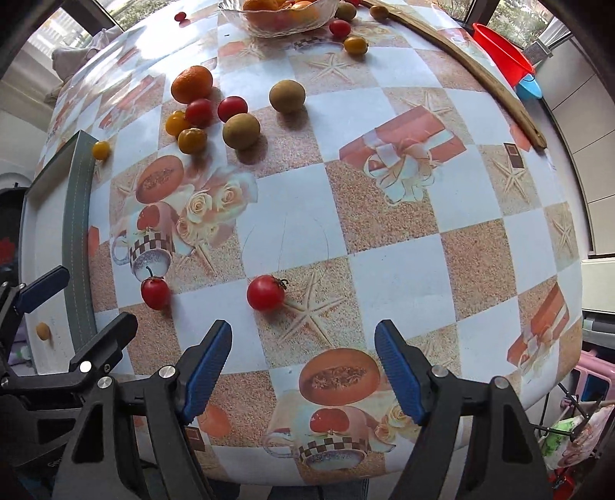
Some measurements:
Question: How far is pixel (295, 221) from pixel (247, 154) (metres)? No need to be exact. Tell me briefly.
Answer: Straight line: 0.06 m.

Question: the depth at pixel (247, 154) (metres)? No need to be exact. Tell me briefly.
Answer: Roughly 0.15 m.

Question: Work out how far pixel (305, 399) is from the camera's viewpoint. Measure in metres. No need to be exact. Tell me briefly.
Answer: Estimated at 0.14 m.

Question: distance camera pixel (295, 221)
Measure in metres. No need to be exact. Tell me briefly.
Answer: It's roughly 0.15 m from the lens.

Question: i need the depth for pixel (165, 219)
Measure in metres. No need to be exact. Tell me briefly.
Answer: 0.16 m.

Question: How far is pixel (201, 235) from where the picture was taken (metres)? No need to be exact. Tell me briefly.
Answer: That's 0.15 m.

